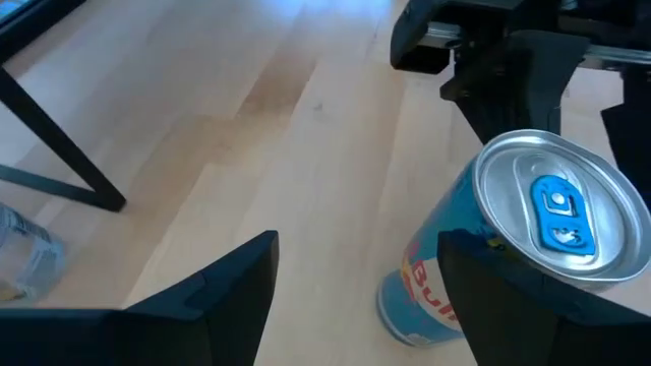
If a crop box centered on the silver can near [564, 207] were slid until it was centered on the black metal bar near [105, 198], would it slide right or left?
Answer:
Left.
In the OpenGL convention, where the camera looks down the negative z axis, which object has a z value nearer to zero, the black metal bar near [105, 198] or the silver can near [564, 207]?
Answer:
The silver can.
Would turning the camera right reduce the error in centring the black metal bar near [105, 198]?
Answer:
No.
